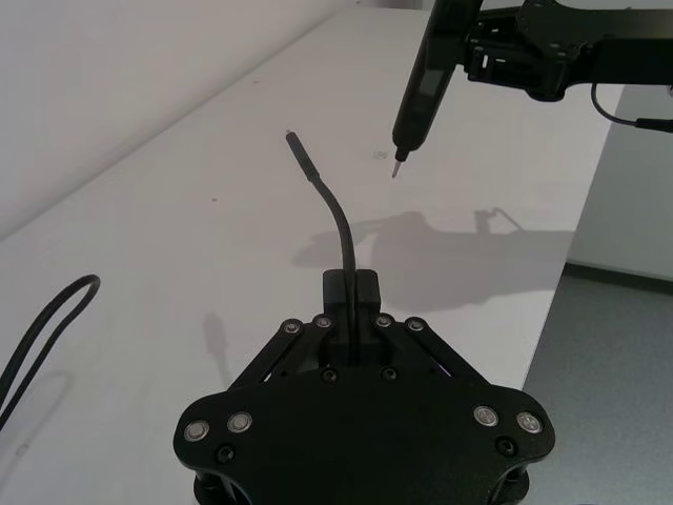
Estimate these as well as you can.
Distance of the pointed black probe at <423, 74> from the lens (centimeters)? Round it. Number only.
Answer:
26
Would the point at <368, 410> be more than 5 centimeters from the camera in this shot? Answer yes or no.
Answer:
Yes.
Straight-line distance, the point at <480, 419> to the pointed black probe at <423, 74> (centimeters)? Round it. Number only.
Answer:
22
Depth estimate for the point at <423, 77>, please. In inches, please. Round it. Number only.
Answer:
10
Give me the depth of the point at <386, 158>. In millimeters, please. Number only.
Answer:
460
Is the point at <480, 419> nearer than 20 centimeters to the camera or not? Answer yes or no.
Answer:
Yes.
